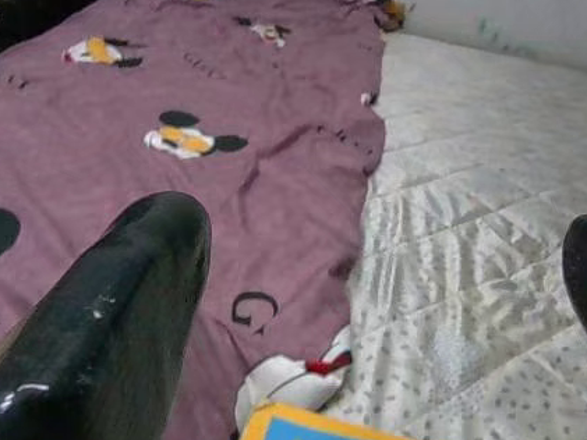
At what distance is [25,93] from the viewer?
0.845 meters

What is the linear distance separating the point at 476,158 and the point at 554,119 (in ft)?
1.044

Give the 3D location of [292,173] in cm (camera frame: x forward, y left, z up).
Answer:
(73.1, 0.1, 6.0)

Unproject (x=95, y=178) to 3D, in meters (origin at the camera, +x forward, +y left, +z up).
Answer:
(0.680, 0.227, 0.048)

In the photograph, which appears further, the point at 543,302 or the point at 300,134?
the point at 300,134

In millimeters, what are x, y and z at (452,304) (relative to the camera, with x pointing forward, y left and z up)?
(597, -170, -91)

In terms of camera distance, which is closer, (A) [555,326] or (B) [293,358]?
(B) [293,358]

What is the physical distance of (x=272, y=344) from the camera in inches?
19.30

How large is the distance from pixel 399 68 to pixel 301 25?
23.5cm

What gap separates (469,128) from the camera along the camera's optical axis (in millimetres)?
975

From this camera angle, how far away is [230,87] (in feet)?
3.050

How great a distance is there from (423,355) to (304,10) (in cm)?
97.2

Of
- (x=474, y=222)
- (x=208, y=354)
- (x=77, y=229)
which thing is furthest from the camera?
(x=474, y=222)

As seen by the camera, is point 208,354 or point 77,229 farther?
point 77,229

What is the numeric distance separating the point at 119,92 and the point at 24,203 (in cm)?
30.8

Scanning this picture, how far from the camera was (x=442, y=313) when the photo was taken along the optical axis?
58.3 cm

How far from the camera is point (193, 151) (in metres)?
0.764

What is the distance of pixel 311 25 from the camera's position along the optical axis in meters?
1.238

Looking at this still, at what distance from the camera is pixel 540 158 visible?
0.915 m

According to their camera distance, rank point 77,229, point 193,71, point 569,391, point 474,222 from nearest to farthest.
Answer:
point 569,391 → point 77,229 → point 474,222 → point 193,71

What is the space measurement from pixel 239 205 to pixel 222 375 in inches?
9.91

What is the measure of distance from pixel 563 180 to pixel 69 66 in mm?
815

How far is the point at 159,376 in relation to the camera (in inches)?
3.22
